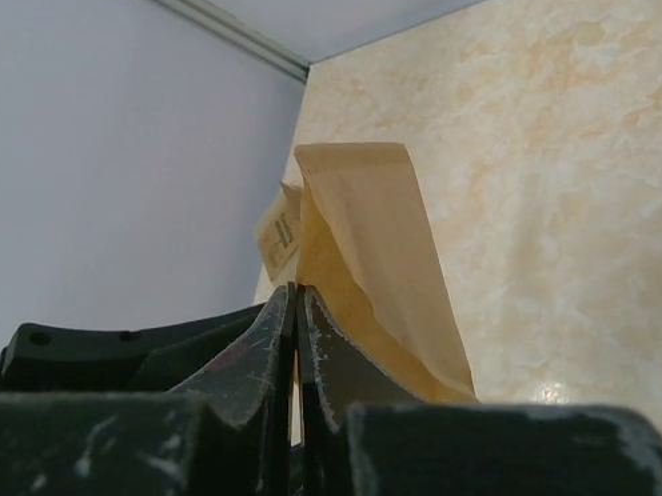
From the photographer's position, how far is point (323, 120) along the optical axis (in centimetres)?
79.0

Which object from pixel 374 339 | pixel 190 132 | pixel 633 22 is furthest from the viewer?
pixel 190 132

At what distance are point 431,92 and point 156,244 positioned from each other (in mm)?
448

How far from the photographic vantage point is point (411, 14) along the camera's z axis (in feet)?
2.236

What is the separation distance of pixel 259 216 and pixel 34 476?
85.7 cm

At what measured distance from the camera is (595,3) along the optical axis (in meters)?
0.494

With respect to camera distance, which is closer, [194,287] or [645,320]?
[645,320]

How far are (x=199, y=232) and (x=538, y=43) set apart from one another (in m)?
0.538

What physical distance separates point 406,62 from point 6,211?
0.552 metres

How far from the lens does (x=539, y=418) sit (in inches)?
1.36

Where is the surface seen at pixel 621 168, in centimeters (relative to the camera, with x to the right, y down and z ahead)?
(24.2, -6.6, 43.9)

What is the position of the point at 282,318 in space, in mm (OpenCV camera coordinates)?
(-11, 15, 114)

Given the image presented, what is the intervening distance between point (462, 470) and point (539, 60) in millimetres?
570

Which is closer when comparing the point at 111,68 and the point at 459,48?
the point at 459,48

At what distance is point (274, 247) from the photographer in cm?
70.7

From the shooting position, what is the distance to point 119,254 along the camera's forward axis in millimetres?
740

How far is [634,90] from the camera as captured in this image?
44.6 centimetres

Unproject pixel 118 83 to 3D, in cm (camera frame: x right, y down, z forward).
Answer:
(-30.3, -23.5, 72.1)

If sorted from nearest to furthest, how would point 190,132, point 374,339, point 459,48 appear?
1. point 374,339
2. point 459,48
3. point 190,132

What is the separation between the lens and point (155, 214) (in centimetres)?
76.9

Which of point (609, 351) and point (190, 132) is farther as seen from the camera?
point (190, 132)

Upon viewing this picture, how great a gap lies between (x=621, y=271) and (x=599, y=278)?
1.7 cm

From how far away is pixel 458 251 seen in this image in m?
0.544
